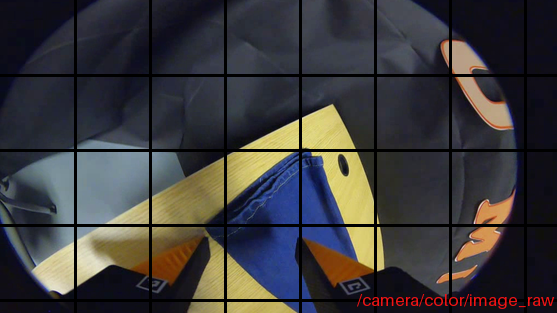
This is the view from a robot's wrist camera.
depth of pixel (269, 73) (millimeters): 467
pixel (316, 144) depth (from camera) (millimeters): 325
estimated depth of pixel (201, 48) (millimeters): 375
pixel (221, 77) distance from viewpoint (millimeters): 481
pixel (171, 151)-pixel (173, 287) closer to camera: pixel (173, 287)
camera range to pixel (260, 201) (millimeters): 173
